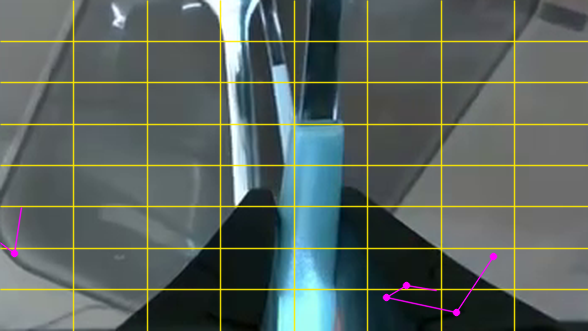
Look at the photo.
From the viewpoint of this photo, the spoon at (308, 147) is 3.7 inches away.
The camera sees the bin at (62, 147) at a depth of 7.0 inches.
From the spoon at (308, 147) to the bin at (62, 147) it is 4.5 inches.
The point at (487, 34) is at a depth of 6.8 inches.
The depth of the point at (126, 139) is 7.0 inches.
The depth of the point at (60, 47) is 6.5 inches.
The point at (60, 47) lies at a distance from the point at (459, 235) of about 5.9 inches.
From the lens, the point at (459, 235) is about 7.9 inches away.
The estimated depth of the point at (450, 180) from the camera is 7.6 inches.
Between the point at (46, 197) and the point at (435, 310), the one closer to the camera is the point at (435, 310).
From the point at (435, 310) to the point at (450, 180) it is 5.3 inches.
